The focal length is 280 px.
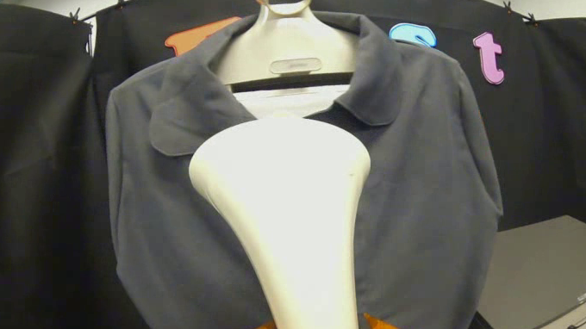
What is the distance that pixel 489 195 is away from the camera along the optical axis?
0.303 metres

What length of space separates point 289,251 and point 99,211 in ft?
3.209

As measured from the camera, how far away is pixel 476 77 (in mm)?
1043

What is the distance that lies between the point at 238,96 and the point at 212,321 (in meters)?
0.286

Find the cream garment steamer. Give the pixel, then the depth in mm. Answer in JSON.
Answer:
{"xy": [297, 229], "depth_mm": 115}

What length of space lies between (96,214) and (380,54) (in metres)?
0.993

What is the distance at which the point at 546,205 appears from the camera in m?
1.102

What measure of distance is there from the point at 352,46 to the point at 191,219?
0.925 ft

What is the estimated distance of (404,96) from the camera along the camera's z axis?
0.296 m

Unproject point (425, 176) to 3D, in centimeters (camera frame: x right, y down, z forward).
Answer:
(15.3, 1.2, 30.3)

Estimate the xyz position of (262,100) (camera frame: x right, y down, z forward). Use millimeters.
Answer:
(-33, -78, 290)

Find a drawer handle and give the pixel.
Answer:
(583,320)

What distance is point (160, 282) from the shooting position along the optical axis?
27.1 centimetres

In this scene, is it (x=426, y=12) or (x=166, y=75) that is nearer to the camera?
(x=166, y=75)

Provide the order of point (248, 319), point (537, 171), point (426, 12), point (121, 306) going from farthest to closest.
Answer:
point (537, 171), point (426, 12), point (121, 306), point (248, 319)

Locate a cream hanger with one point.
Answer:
(284,48)

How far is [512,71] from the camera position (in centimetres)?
106.4

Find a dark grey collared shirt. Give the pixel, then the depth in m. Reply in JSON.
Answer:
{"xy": [427, 212], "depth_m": 0.302}

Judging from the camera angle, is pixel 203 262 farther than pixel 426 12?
No

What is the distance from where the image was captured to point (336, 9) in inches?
37.38

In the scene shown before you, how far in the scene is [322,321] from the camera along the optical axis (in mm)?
100
